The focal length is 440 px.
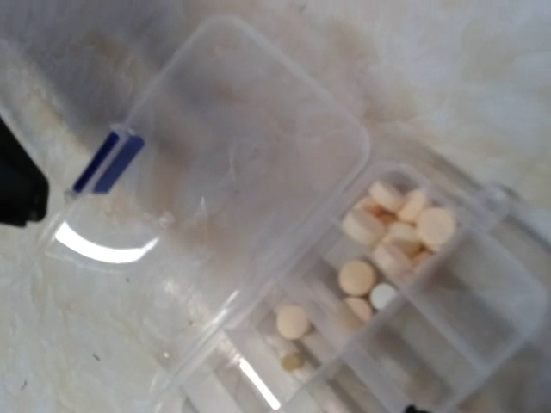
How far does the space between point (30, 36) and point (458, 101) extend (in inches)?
11.17

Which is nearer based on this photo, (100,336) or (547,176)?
(547,176)

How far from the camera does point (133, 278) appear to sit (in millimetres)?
186

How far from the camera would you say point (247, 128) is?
0.567ft

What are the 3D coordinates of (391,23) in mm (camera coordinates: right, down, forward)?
(44, -68, 152)

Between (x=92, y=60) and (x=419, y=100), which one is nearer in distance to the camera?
(x=419, y=100)

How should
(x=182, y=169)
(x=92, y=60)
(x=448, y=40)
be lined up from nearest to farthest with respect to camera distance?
1. (x=448, y=40)
2. (x=182, y=169)
3. (x=92, y=60)

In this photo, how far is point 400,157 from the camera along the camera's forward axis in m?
0.142

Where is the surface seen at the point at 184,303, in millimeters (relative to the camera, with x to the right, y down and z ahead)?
(-35, 38, 171)

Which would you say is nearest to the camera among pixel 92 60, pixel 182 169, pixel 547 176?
pixel 547 176

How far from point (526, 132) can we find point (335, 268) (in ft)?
0.250

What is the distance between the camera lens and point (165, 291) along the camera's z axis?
17.7 cm

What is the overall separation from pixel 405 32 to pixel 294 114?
0.168 feet

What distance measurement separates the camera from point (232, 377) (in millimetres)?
156

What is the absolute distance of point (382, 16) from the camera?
0.154 meters

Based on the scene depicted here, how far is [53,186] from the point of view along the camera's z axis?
0.225 metres

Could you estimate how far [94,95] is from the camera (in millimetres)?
224

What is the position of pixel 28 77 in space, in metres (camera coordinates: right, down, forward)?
(-0.161, -0.086, 0.264)

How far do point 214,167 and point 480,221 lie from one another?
4.03 inches

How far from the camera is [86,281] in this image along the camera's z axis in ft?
0.655

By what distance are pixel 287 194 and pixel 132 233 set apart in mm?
77

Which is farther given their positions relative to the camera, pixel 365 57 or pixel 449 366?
pixel 365 57

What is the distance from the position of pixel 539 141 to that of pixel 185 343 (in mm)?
146
